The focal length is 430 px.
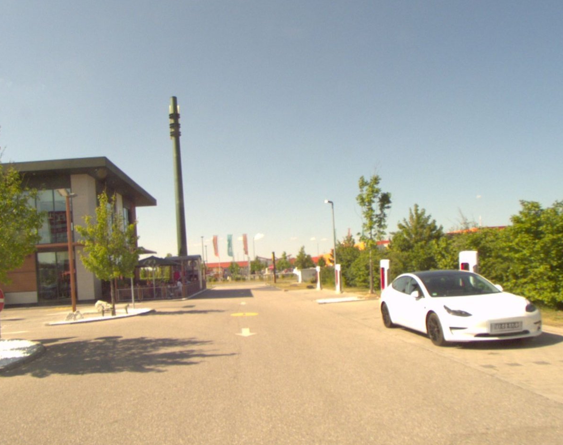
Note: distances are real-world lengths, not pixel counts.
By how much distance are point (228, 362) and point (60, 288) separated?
953 inches

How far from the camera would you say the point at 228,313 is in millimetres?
17203

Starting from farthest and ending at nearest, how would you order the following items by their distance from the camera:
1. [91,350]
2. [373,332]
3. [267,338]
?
[373,332] > [267,338] > [91,350]

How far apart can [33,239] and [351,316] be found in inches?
405

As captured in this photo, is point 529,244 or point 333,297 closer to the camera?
point 529,244

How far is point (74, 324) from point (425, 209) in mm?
25291

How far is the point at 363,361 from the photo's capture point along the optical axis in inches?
307

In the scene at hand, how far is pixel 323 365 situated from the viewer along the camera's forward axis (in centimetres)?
738

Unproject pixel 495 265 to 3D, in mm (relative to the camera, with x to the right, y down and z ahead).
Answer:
(6800, 1470, 14902)

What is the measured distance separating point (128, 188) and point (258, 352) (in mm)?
28046

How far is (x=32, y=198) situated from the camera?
30.6ft

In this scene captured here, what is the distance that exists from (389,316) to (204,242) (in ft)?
168

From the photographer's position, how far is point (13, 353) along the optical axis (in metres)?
8.81

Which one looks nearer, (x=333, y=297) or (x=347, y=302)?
(x=347, y=302)

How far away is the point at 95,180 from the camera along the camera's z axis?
29.5 meters

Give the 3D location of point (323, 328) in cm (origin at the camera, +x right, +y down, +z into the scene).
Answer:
(109, 300, 1212)

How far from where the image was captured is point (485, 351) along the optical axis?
28.2ft

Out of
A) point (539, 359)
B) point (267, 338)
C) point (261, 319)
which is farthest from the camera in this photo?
point (261, 319)

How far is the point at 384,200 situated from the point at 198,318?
11.7 meters

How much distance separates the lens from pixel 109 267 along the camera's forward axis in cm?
1663

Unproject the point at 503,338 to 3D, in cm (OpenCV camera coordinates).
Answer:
(385, 208, 795)

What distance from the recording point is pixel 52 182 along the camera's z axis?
27976 millimetres

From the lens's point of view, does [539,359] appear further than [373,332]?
No
